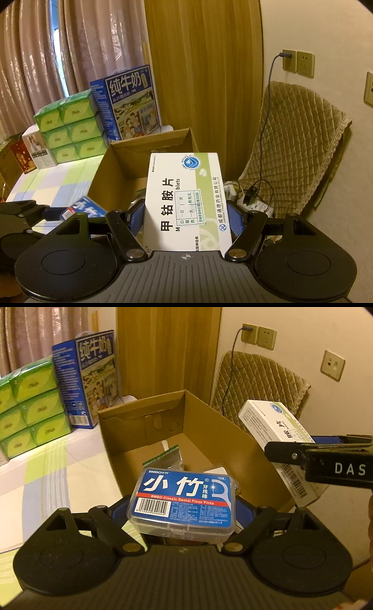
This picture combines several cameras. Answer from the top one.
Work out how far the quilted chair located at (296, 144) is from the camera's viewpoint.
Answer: 51.5 centimeters.
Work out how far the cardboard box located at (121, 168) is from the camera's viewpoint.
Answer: 45.3 centimeters.
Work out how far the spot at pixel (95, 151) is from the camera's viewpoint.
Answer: 60.0 centimeters.
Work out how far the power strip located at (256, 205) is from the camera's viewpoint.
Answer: 64.4 centimeters.
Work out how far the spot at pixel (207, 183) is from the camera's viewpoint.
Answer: 12.9 centimeters.
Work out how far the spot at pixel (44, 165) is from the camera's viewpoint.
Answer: 57.6 centimeters.
